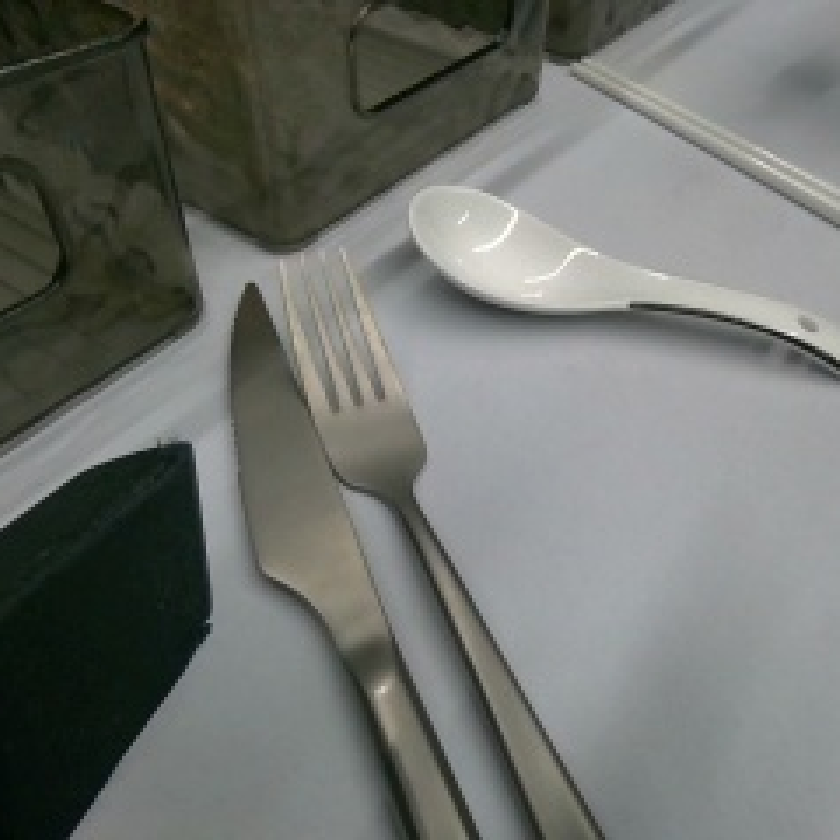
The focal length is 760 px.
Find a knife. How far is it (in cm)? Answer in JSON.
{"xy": [302, 540], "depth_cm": 16.3}
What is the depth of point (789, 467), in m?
0.193
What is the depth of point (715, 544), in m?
0.176
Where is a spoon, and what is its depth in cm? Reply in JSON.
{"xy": [498, 253], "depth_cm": 22.4}
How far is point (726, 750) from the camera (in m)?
0.144
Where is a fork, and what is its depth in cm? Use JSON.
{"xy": [351, 379], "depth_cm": 20.0}
